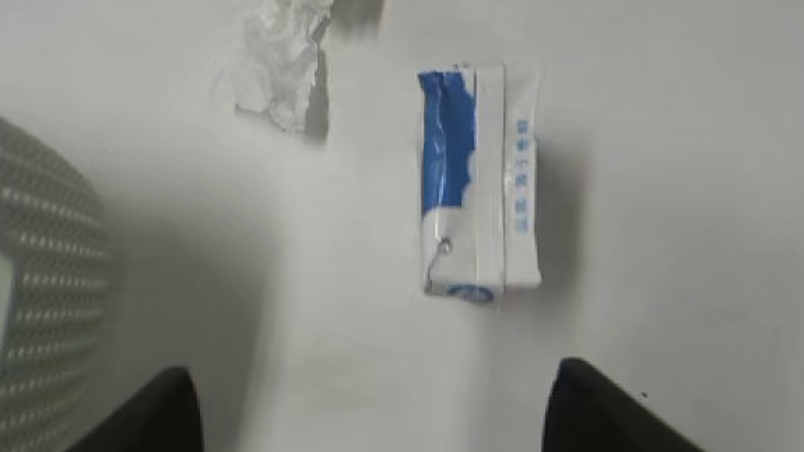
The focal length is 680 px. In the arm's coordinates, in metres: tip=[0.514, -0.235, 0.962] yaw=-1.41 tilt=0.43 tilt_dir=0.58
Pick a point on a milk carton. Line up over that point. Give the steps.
Milk carton: pixel (480, 182)
Going straight down, the gripper lands at: (438, 324)
Error right in the picture ~ 0.018 m
Error up in the picture ~ 0.047 m
Picture right, in the arm's axes = (cos(yaw), sin(yaw)) = (cos(-1.41), sin(-1.41)) = (0.160, -0.987)
Picture up, in the arm's axes = (-sin(yaw), cos(yaw)) = (0.987, 0.160)
Move = error right * picture right + error up * picture up = 0.018 * (0.160, -0.987) + 0.047 * (0.987, 0.160) = (0.049, -0.010) m
Goal = tip + move = (0.514, -0.235) + (0.049, -0.010) = (0.563, -0.245) m
Length of the move = sqrt(0.049**2 + (-0.010)**2) = 0.050 m
Lined up before the move (within 0.02 m)? 0.050 >= 0.02, so no
